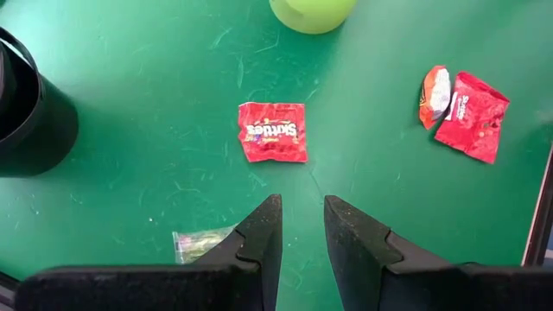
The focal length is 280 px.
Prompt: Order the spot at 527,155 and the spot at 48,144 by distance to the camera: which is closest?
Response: It looks like the spot at 48,144 is nearer.

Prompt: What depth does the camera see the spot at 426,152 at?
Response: Depth: 34.1 cm.

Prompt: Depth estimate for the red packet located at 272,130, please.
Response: Somewhere near 32.3 cm.

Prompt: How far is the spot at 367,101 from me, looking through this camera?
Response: Depth: 34.9 cm.

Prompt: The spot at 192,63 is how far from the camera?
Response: 34.5 cm or so.

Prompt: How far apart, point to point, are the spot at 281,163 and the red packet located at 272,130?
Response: Estimated: 3.9 cm.

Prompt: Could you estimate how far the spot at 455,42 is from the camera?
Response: About 37.4 cm.

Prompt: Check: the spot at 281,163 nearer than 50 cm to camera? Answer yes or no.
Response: Yes.

